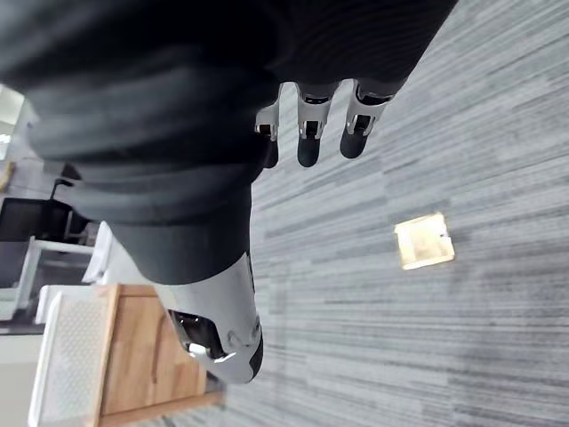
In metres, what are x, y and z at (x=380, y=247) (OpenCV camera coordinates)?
(0.280, 0.065, 0.731)

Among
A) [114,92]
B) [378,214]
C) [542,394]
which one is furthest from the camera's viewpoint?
[378,214]

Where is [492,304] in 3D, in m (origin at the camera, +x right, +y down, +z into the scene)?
(0.431, 0.163, 0.536)

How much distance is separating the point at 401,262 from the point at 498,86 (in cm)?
45.1

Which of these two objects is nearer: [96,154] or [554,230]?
[96,154]

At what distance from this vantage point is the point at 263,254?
1.090 meters

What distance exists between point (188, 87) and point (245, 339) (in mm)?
76

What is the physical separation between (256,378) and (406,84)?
1.086 meters

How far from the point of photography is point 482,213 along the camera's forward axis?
0.574 meters

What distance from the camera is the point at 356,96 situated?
0.103 meters

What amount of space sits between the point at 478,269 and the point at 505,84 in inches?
16.09

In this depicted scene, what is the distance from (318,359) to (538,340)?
0.521m

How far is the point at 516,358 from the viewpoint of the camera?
49.4cm

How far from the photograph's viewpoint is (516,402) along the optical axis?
48.0 cm

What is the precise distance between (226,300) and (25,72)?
63mm

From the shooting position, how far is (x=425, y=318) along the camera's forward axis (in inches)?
24.36

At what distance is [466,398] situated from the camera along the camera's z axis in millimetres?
537

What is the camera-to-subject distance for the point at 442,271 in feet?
2.002

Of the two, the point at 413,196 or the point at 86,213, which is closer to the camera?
the point at 86,213

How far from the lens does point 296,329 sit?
2.925ft

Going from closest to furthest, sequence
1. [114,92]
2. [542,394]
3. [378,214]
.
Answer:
1. [114,92]
2. [542,394]
3. [378,214]

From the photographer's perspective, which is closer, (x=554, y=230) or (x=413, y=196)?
(x=554, y=230)

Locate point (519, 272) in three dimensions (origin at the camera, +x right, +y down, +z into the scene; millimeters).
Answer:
(468, 95, 515)
